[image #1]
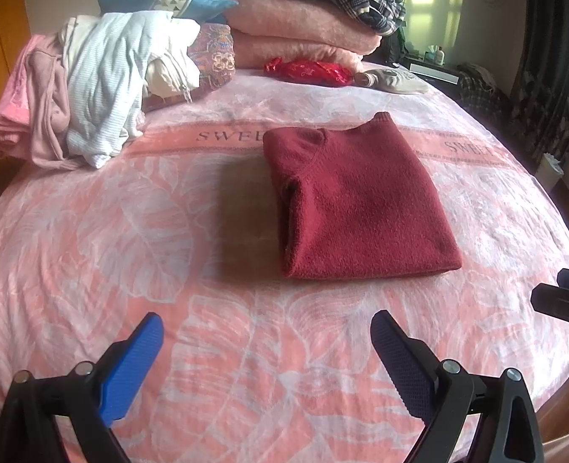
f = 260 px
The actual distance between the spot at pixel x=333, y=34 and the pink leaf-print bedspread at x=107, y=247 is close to 0.93m.
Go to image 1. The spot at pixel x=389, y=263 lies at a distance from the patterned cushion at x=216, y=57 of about 0.63m.
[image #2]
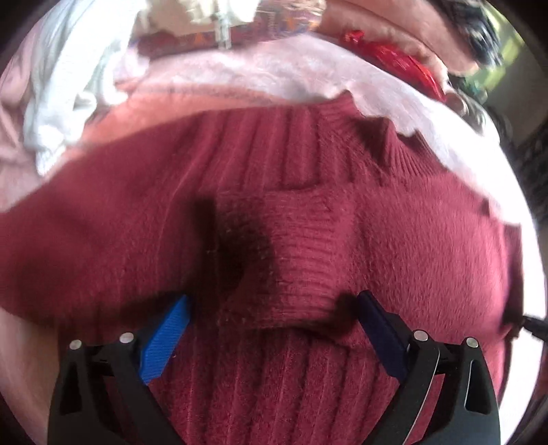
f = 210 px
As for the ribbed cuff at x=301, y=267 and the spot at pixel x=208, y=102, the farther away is the spot at pixel x=208, y=102.
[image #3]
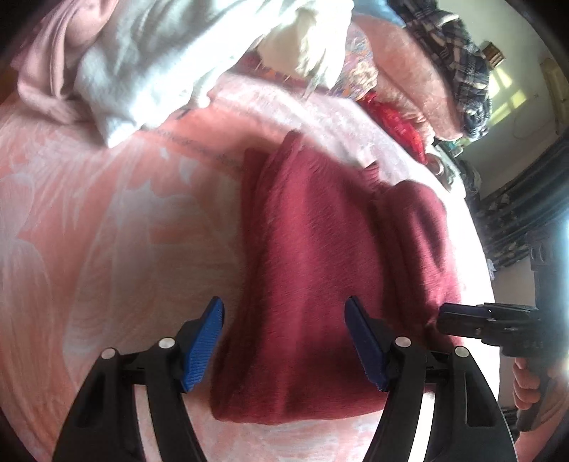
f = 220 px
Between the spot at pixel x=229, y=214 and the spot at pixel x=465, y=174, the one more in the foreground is the spot at pixel x=229, y=214.
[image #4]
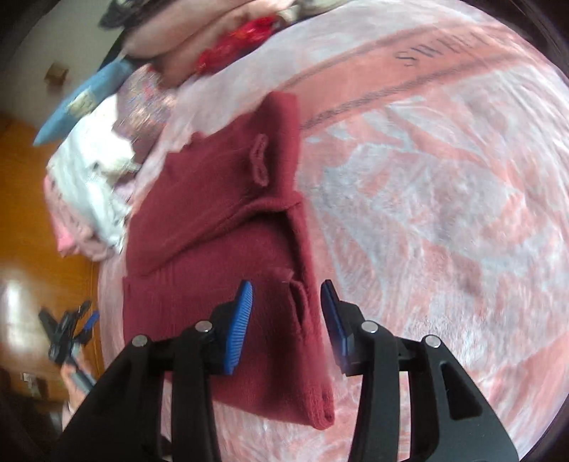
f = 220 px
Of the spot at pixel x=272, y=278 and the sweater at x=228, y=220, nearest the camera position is the spot at pixel x=272, y=278.
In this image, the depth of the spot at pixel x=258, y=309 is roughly 0.21m.
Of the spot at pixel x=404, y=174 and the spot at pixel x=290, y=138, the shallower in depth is the spot at pixel x=404, y=174.
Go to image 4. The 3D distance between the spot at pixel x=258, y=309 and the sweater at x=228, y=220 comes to 0.11m.
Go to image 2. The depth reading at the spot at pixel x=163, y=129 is 0.15m.
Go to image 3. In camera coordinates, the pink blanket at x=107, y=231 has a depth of 0.13m.
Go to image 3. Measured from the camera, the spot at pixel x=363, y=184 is 0.28m away.
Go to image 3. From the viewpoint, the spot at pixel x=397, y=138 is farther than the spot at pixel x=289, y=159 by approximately 0.32m.
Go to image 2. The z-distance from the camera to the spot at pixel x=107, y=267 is 0.10m.
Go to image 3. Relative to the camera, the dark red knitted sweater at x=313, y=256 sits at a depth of 0.18m.
